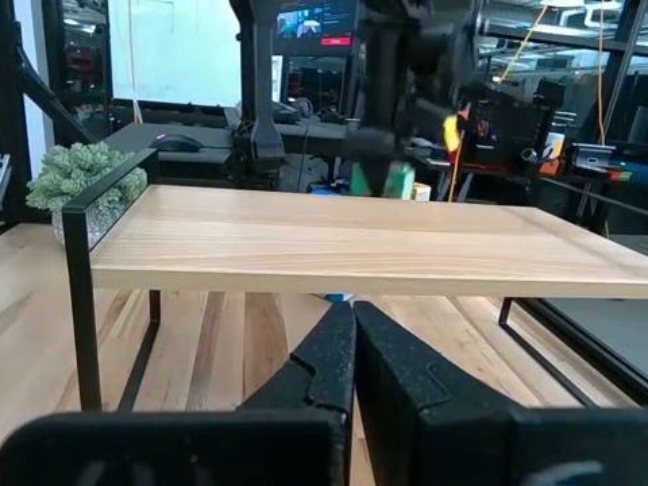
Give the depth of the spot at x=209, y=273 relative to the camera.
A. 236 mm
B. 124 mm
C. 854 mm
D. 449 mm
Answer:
A.
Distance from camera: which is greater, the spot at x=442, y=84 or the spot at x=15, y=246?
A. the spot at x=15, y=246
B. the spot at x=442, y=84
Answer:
A.
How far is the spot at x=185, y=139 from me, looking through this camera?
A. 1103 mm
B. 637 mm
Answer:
A.
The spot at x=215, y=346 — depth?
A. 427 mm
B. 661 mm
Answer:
A.
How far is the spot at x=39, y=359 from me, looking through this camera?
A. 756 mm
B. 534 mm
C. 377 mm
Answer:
C.
